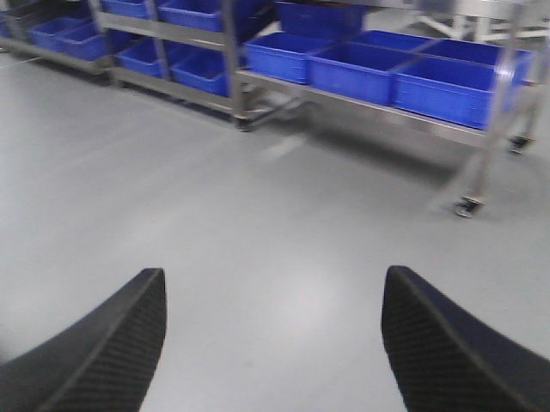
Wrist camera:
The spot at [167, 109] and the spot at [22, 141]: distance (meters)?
1.09 m
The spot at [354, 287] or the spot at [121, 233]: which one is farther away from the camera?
The spot at [121, 233]
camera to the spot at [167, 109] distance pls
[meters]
3.58 m
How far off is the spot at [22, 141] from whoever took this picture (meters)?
3.18 m
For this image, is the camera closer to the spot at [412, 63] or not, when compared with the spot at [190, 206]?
No
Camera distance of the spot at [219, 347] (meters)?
1.21 m
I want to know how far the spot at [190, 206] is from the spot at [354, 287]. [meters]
0.78 m
